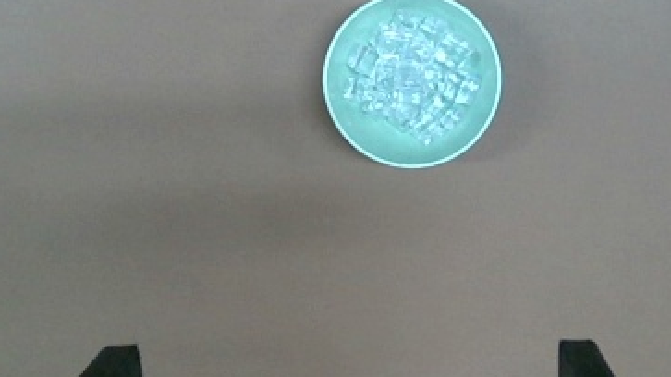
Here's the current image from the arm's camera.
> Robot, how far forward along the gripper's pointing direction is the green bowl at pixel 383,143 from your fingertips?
Looks like 40.5 cm.
